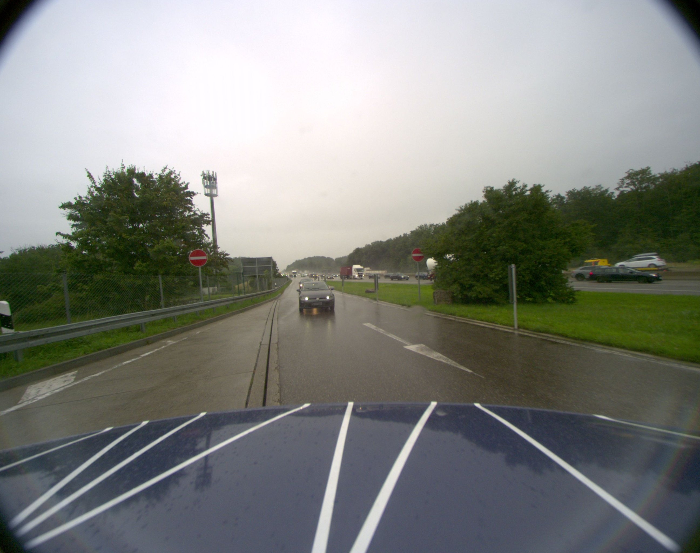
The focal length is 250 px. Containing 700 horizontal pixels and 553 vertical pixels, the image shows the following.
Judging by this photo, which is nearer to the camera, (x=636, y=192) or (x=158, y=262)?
(x=158, y=262)

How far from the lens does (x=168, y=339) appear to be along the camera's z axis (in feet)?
23.9

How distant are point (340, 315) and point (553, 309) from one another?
842cm

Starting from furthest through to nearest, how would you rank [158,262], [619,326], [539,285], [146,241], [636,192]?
[636,192]
[146,241]
[158,262]
[539,285]
[619,326]

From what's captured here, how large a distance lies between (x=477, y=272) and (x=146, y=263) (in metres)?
17.5

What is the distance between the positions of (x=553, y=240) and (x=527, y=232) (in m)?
1.60

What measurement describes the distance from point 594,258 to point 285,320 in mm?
84977

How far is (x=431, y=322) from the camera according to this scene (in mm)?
8443

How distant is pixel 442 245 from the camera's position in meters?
11.8

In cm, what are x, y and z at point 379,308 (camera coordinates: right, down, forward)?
(146, 151, 1275)

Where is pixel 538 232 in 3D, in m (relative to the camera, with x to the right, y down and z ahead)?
(7.82, -1.96, 10.27)

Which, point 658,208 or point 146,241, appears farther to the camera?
point 658,208

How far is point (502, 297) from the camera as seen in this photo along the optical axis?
1027cm

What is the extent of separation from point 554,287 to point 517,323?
189 inches

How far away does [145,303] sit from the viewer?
50.9 feet

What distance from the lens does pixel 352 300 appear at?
18.0 metres

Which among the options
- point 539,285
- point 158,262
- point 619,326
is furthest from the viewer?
point 158,262

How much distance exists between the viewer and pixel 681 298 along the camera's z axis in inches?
462

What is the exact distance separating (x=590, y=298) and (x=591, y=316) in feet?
27.5

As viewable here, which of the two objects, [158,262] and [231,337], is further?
[158,262]

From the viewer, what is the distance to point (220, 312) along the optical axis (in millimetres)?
12171

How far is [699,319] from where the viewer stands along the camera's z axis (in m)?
6.57

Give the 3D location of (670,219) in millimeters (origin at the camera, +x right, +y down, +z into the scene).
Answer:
(85143, -15888, 65539)
